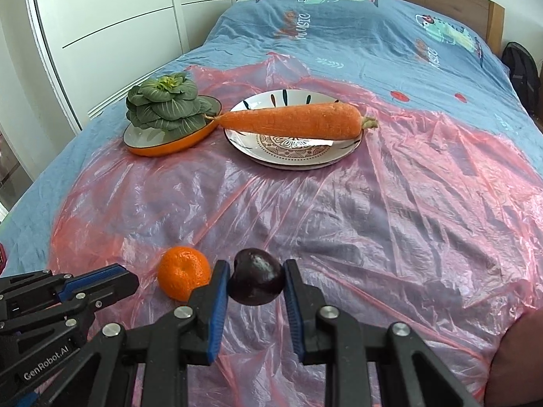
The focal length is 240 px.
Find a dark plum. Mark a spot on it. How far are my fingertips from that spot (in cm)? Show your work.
Where the fingertips would meet: at (257, 270), depth ~ 12.9 cm
Dark plum: at (256, 278), depth ~ 10.8 cm
Ahead = object depth - fingertip depth = 10.8 - 12.9 = -2.1 cm
Right of the fingertips ~ 0.0 cm
Down from the fingertips ~ -0.2 cm
Total distance = sqrt(ahead**2 + right**2 + down**2) = sqrt((-2.1)**2 + 0.0**2 + (-0.2)**2) = 2.1 cm
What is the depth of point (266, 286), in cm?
10.9
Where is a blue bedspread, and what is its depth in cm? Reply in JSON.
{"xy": [360, 31], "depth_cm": 64.8}
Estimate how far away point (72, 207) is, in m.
0.255
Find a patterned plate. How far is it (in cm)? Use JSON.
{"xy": [294, 153], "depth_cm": 28.0}
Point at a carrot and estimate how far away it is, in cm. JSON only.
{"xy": [294, 120], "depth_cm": 28.0}
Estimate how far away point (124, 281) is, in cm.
14.5
